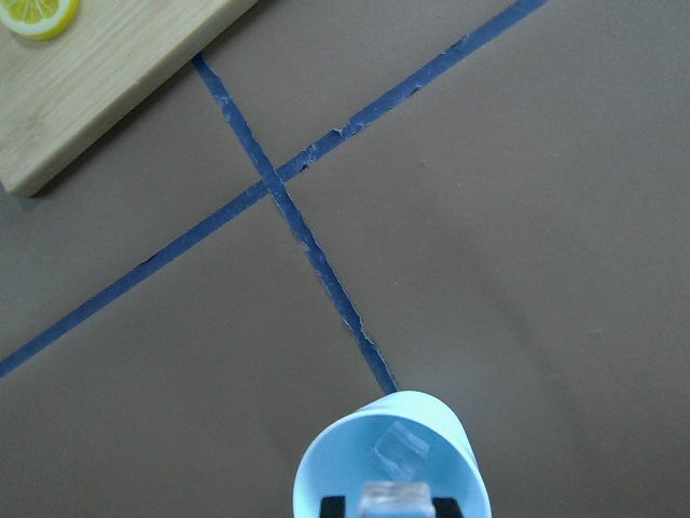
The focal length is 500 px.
Question: From the camera, how far is the cup (mm)? Just the number. If something is missing from the image, reply unknown.
Answer: 214

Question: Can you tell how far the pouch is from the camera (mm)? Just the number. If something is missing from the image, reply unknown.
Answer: unknown

Question: More than 700 millimetres between the camera and the point at (x=115, y=231)?
Answer: nope

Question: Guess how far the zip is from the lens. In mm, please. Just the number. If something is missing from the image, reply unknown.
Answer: unknown

